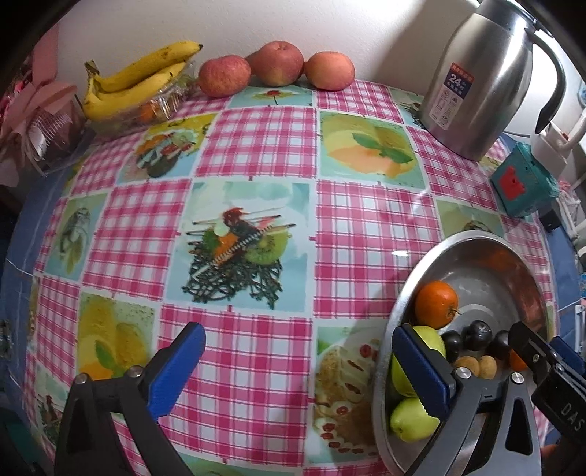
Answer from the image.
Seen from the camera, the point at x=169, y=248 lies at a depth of 0.174 m.
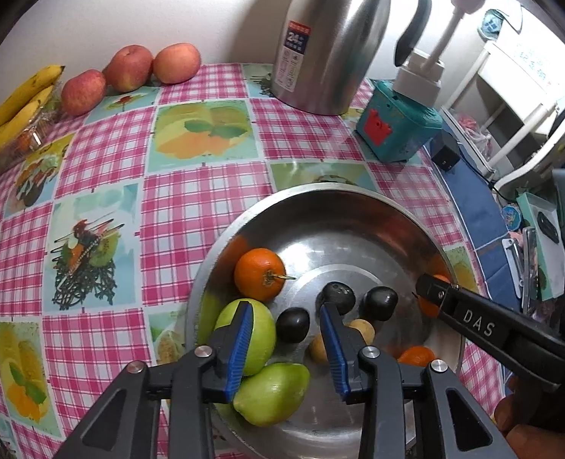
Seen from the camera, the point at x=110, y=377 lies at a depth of 0.114 m.
